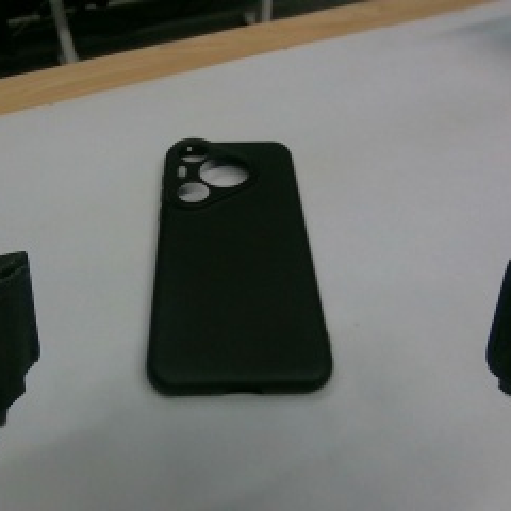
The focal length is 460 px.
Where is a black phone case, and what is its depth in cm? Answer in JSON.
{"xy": [239, 337], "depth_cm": 19.8}
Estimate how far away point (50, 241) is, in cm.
24.9
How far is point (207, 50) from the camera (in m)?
0.435
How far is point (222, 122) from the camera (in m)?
0.321
